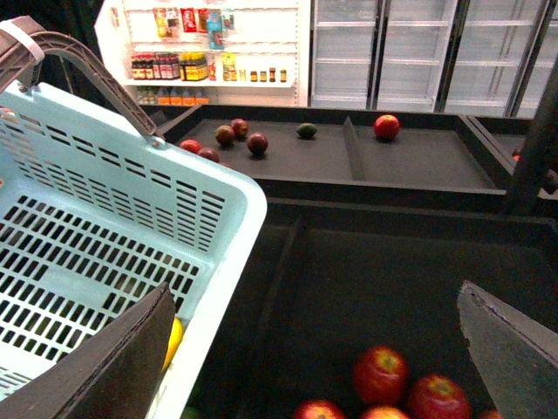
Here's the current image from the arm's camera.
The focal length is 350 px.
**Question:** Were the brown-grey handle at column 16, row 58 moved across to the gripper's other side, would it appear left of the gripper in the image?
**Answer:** No.

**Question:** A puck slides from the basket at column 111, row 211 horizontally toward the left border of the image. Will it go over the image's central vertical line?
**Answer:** No.

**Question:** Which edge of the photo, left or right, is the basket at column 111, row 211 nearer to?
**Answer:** Left.

